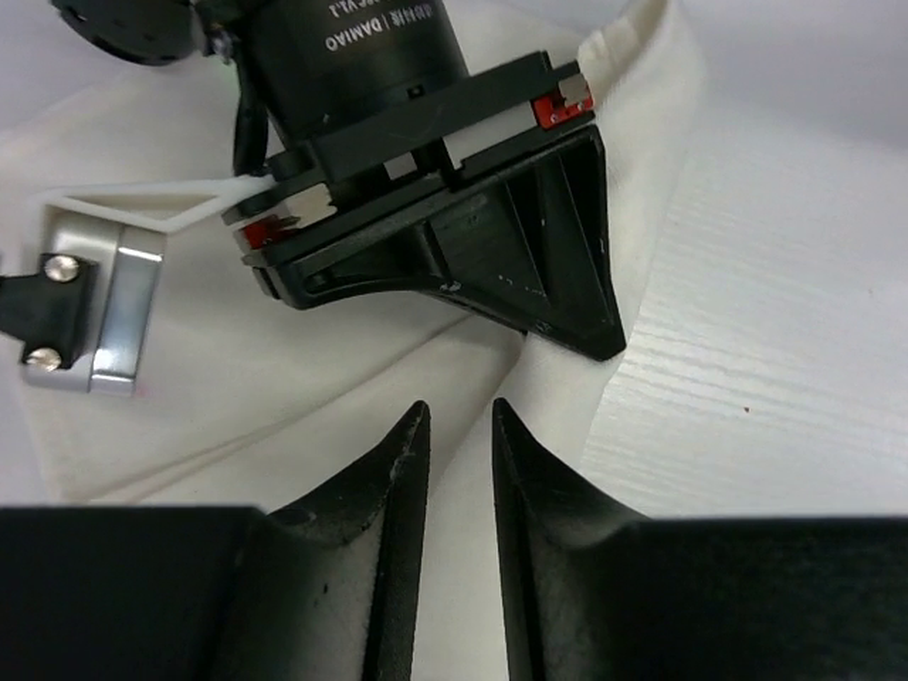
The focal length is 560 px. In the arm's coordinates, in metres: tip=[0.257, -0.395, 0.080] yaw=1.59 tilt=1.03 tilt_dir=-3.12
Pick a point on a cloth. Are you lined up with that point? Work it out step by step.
Cloth: pixel (266, 396)
Spot straight below the gripper: (460, 416)
Offset right in the picture ≈ -0.076 m
Offset up in the picture ≈ 0.007 m
Picture right, in the arm's axes = (cos(yaw), sin(yaw)) = (cos(1.59), sin(1.59)) = (-0.019, 1.000)
Picture up, in the arm's axes = (-sin(yaw), cos(yaw)) = (-1.000, -0.019)
Move = offset right × picture right + offset up × picture up = -0.076 × (-0.019, 1.000) + 0.007 × (-1.000, -0.019) = (-0.006, -0.076) m
Target = tip + move = (0.257, -0.395) + (-0.006, -0.076) = (0.251, -0.471) m
Distance to move = √((-0.006)² + (-0.076)²) = 0.076 m
Lined up (within 0.02 m)? 0.076 ≥ 0.02, so no
